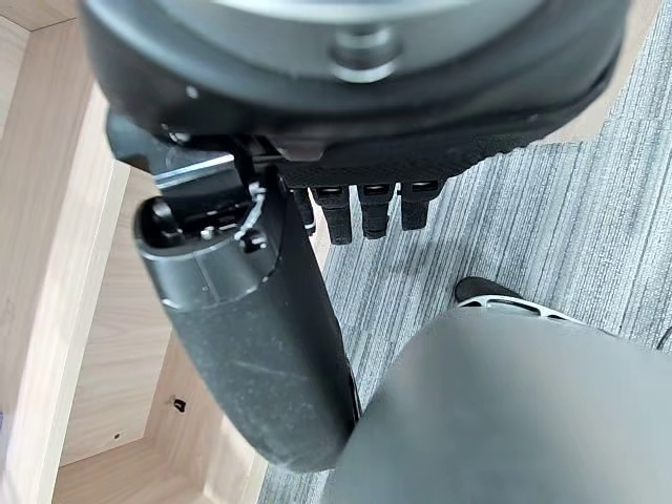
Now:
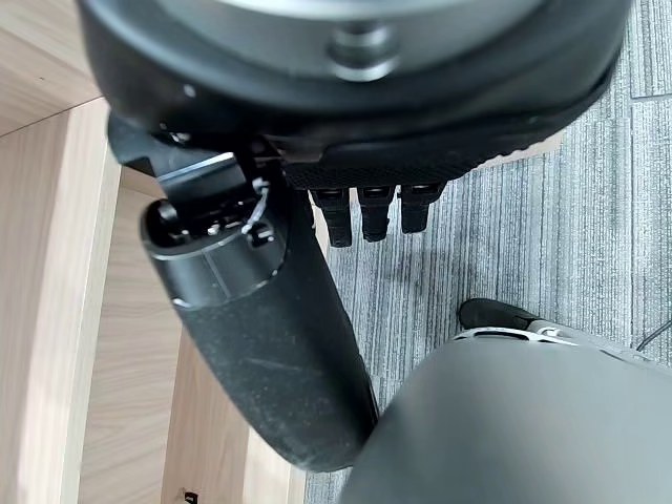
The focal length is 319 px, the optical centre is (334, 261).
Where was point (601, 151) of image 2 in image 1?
[638, 152]
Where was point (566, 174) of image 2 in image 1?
[597, 169]
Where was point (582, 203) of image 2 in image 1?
[605, 201]
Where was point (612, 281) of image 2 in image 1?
[613, 284]
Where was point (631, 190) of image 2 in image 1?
[658, 197]
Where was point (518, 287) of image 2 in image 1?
[519, 273]
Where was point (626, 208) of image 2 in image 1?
[647, 214]
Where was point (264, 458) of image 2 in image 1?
hidden
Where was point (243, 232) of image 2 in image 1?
moved
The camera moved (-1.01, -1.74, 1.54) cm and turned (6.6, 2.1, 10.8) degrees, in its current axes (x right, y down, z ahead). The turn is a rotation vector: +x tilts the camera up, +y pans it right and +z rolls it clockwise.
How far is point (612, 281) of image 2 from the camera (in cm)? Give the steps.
Same point in image 1: (613, 284)
Lens distortion: small
Without the rotation = (613, 284) rotated by (-6.6, -2.1, -10.8) degrees = (597, 269)
Shift in x = 597 - 612 = -15 px
Pixels from centre = 597 - 334 = 263 px
Depth = (focal length * move right - pixels from centre * move ahead) / shift = (319 * (-1.01) - 263 * 1.54) / (-15) = (-322.19 - 405.02) / (-15) = -727.21 / (-15) = 48.5 cm
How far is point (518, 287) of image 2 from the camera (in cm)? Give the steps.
Same point in image 1: (519, 273)
Lens distortion: small
Without the rotation = (519, 273) rotated by (-6.6, -2.1, -10.8) degrees = (507, 276)
Shift in x = 507 - 518 = -11 px
Pixels from centre = 507 - 334 = 173 px
Depth = (focal length * move right - pixels from centre * move ahead) / shift = (319 * (-1.01) - 173 * 1.54) / (-11) = (-322.19 - 266.42) / (-11) = -588.61 / (-11) = 53.5 cm
